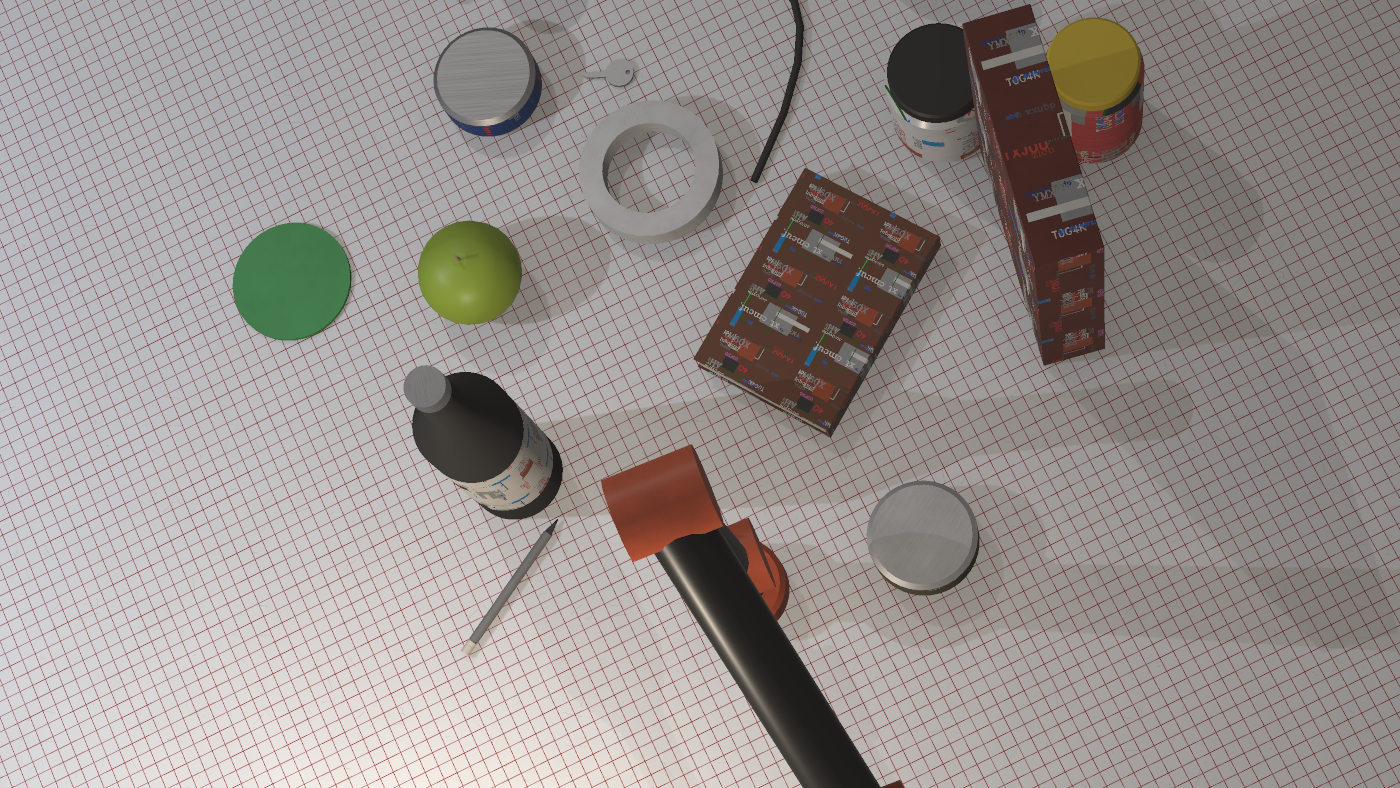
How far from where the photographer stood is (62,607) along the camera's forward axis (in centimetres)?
219.2

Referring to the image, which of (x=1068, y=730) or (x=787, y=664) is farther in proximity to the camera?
(x=1068, y=730)

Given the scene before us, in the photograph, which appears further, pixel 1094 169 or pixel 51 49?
pixel 51 49

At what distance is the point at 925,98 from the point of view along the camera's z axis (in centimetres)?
207.3

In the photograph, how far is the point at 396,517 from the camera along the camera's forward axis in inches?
85.39

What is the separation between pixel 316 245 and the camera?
2.227m

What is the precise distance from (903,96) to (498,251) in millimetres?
340

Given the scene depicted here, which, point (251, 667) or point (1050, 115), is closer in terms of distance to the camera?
point (1050, 115)

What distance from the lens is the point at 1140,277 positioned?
2126 millimetres

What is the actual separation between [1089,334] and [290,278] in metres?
0.654

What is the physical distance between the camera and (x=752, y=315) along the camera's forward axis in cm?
213.8

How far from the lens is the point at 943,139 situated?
2.109 m

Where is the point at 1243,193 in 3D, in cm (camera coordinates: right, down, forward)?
(42.6, -15.7, 212.9)

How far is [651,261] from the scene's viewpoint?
2.187 m

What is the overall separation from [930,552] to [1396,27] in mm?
560

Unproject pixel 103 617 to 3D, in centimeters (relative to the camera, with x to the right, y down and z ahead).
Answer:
(-48.0, 18.0, 218.6)

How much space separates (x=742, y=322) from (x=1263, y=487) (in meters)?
0.422
